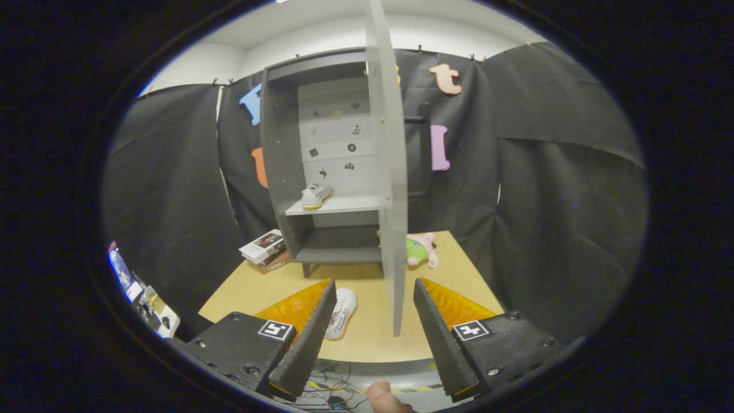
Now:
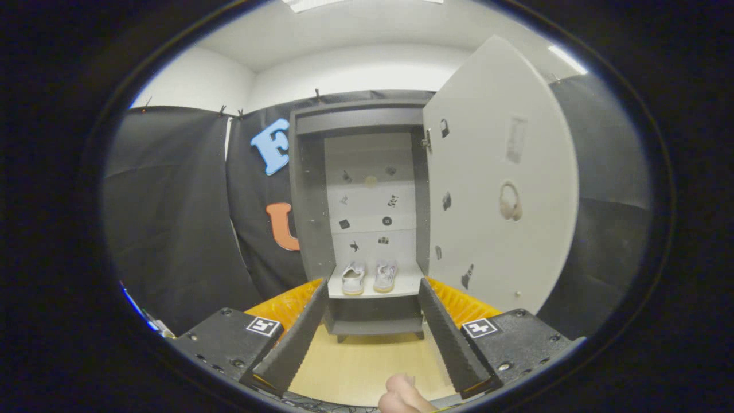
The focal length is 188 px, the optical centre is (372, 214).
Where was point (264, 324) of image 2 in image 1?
on the gripper
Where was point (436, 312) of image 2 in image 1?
on the gripper
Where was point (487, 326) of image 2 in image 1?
on the gripper
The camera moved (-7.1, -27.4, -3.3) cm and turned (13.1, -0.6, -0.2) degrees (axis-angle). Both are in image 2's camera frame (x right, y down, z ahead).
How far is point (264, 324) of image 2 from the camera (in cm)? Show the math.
Same point in image 1: it moves with the camera, so can't triangulate
Depth by eye ≈ 6.6 cm
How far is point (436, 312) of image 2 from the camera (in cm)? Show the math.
Same point in image 1: it moves with the camera, so can't triangulate
Depth by eye ≈ 10.3 cm
